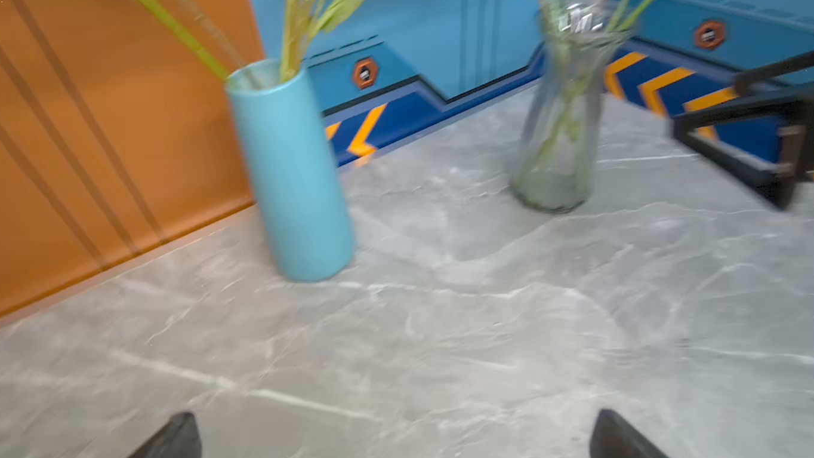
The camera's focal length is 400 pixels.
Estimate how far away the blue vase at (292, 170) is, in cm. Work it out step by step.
Physical span ≈ 22.1 cm
Opposite edges: (262, 60), (322, 279)
Span in pixels = √((322 - 262)² + (279 - 60)²) = 227 px
Distance = focal length × physical span / span in pixels = 400 × 22.1 / 227 = 38.9 cm
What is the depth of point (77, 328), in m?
0.444
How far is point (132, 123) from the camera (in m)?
0.462
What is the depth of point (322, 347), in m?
0.406
